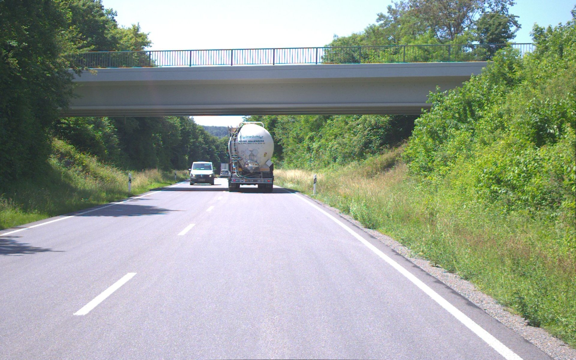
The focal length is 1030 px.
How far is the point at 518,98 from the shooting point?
44149mm

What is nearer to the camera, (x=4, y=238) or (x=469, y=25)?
(x=4, y=238)

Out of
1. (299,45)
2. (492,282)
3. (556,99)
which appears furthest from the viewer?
(299,45)

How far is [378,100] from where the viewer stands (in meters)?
59.9

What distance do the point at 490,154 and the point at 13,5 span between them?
18.6 m

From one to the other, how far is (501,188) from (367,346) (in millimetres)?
24974

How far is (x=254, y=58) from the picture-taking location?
2374 inches

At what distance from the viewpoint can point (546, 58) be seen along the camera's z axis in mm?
48854

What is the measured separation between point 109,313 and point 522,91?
38439 millimetres

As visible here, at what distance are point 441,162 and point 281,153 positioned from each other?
535 inches

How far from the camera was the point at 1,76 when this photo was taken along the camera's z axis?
39350 mm

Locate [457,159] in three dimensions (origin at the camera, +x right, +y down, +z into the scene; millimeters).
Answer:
(7250, -728, 43461)

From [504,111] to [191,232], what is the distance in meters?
23.0

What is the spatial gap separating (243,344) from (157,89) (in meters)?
55.0

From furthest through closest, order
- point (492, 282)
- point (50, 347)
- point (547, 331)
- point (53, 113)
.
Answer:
1. point (53, 113)
2. point (492, 282)
3. point (547, 331)
4. point (50, 347)

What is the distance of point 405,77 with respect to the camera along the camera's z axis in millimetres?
59081

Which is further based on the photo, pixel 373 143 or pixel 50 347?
pixel 373 143

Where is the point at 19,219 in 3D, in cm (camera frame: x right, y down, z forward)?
(-695, 111, 2685)

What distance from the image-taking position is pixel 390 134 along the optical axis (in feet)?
237

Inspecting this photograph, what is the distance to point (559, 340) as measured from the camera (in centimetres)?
940

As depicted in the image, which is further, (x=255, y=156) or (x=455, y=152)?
(x=255, y=156)

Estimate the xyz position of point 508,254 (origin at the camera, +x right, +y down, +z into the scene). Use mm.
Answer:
(3363, 1172, 15572)

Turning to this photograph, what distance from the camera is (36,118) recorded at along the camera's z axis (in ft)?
143
